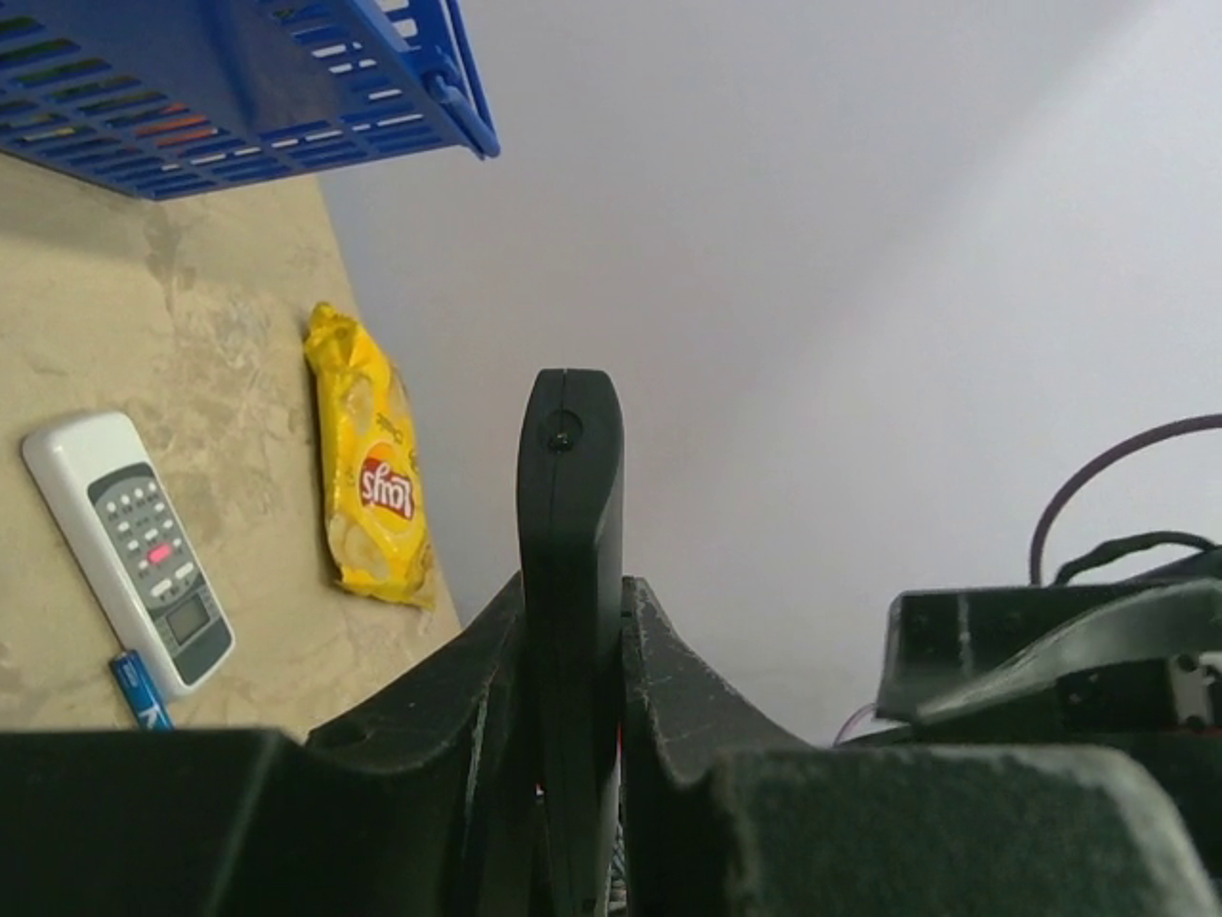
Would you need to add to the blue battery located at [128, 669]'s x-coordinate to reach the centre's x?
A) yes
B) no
A

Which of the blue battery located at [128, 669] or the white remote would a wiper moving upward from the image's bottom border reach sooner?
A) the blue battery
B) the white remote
A

